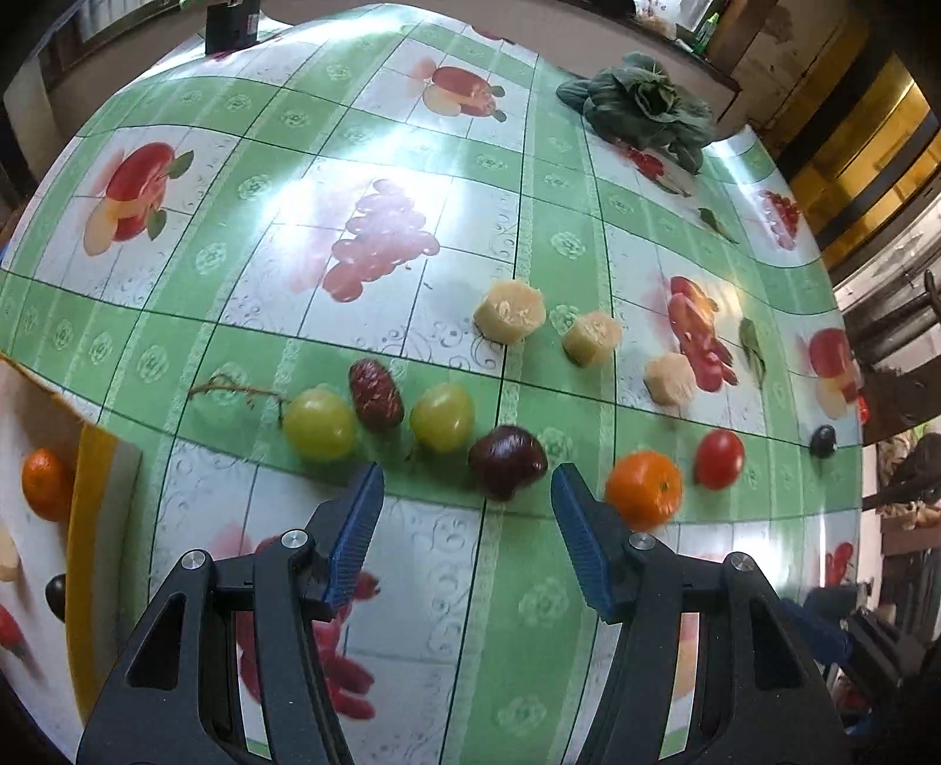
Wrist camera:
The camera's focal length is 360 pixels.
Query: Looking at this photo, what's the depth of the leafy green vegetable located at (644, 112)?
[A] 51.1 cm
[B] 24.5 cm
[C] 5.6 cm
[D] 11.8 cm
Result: B
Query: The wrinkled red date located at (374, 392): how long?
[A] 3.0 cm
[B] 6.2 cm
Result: A
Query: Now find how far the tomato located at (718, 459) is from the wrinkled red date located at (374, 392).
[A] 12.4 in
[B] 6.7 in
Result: B
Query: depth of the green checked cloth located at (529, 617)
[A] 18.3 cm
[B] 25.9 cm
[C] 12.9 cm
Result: C
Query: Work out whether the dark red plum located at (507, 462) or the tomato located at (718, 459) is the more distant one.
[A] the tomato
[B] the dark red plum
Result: A
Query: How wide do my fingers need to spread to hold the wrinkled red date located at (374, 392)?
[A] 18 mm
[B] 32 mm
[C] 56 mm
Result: A
